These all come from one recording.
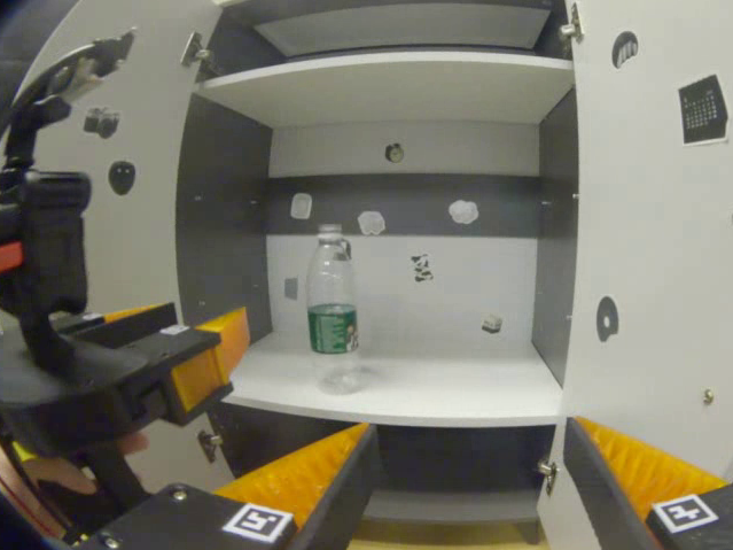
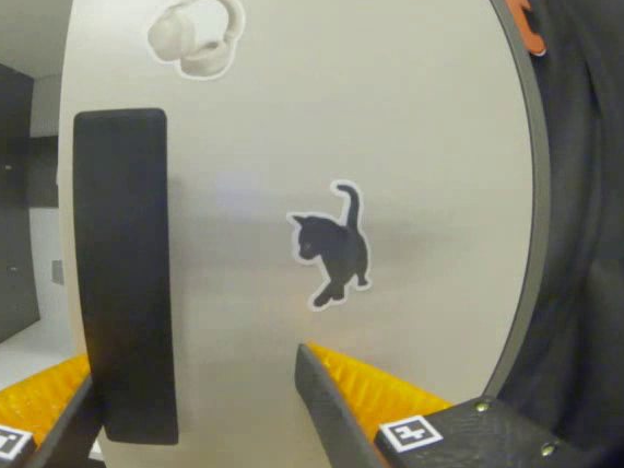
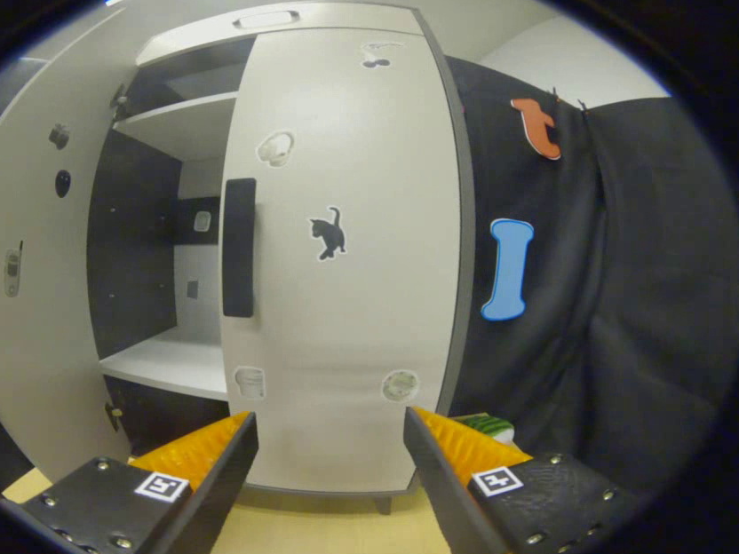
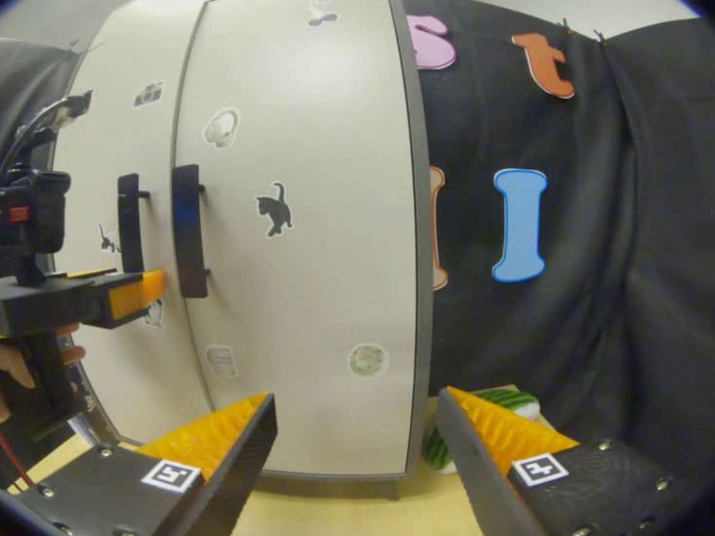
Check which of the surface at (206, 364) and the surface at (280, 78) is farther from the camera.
surface at (206, 364)
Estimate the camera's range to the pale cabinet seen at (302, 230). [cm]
28.7
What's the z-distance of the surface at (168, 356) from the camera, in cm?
31.1
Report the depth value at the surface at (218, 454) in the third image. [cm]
8.1
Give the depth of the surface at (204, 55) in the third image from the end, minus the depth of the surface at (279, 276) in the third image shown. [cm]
-13.9
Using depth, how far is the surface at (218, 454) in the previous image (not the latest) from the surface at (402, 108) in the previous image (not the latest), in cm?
35.7
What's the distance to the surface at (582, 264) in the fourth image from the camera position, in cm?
63.9
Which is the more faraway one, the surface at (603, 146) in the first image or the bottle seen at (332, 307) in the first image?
bottle seen at (332, 307) in the first image
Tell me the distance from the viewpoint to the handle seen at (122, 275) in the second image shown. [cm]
10.0
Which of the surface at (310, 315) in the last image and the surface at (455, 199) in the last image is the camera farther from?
surface at (455, 199) in the last image
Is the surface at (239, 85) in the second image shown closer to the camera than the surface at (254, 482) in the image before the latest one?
Yes.
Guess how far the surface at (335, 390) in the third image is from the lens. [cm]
28.0
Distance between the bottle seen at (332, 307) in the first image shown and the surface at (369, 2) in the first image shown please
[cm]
49.5
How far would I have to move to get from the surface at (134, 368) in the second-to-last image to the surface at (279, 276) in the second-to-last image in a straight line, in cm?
28.7
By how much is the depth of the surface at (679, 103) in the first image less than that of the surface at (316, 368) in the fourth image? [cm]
18.5
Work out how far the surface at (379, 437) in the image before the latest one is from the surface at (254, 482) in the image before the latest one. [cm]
22.2
